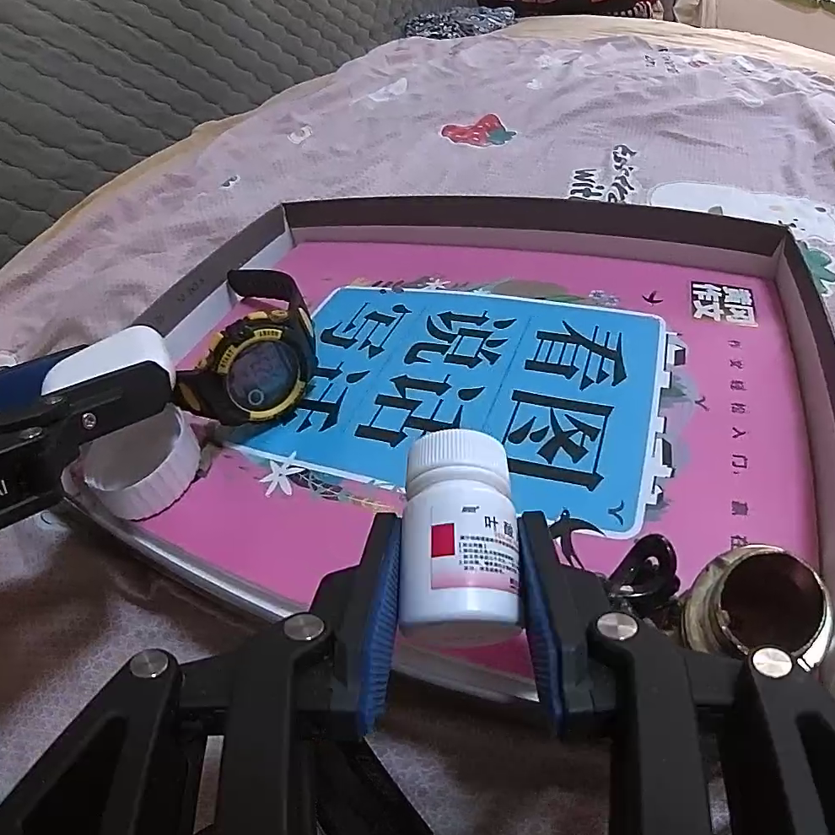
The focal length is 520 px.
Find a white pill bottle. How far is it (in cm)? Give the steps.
Position in the image: (460, 525)
Edges: (402, 538), (518, 538)
Span in the image = 518 - 402 = 116 px
True span ~ 2.4 cm
Depth = focal length * true span / span in the image = 520 * 2.4 / 116 = 10.8 cm
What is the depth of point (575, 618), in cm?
8.0
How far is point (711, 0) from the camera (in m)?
1.719
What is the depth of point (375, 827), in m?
0.090
